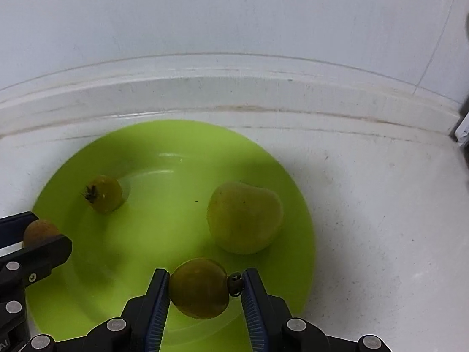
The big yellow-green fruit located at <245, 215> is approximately 1.9in in width.
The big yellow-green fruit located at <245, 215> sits 6.0in from the camera.
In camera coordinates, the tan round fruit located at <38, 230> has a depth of 5.5in.
